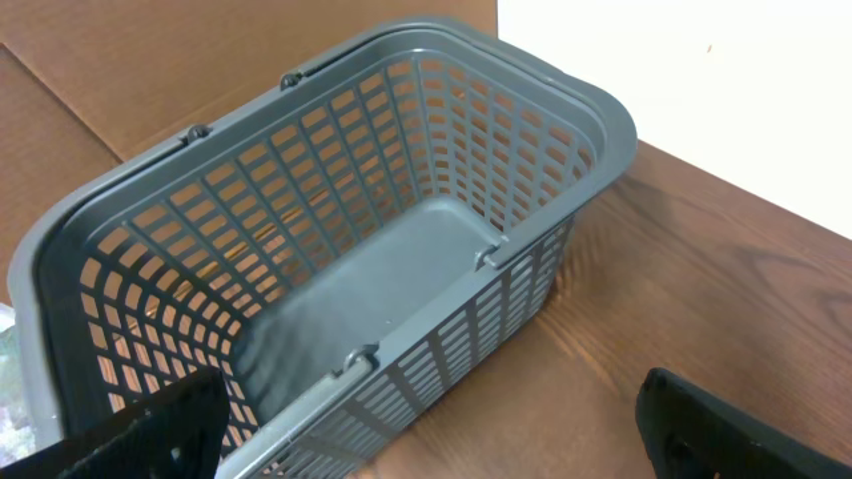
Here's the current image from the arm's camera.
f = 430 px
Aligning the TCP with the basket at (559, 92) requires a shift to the right.
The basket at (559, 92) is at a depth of 0.35 metres.
